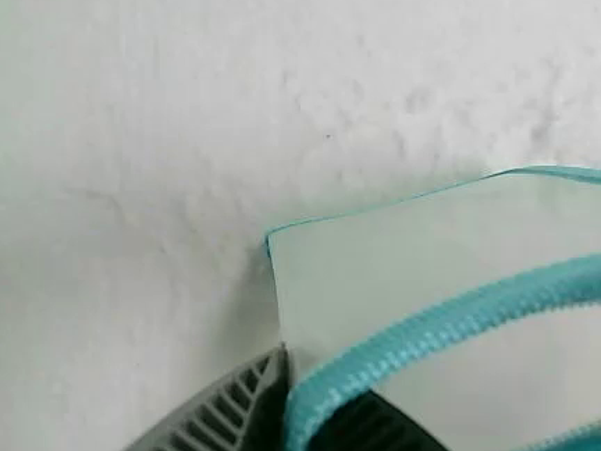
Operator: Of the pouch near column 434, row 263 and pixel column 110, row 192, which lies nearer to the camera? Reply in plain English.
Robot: It looks like the pouch near column 434, row 263 is nearer.
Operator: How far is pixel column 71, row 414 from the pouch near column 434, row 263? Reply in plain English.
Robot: approx 7.2 inches
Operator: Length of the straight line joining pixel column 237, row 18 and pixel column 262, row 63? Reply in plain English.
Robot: ~1.1 inches
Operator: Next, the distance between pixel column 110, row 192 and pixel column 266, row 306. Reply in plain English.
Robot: About 3.9 inches apart.
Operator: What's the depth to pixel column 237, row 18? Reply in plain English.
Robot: Depth: 13.1 inches.
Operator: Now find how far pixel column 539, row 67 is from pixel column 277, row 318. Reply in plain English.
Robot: roughly 7.0 inches
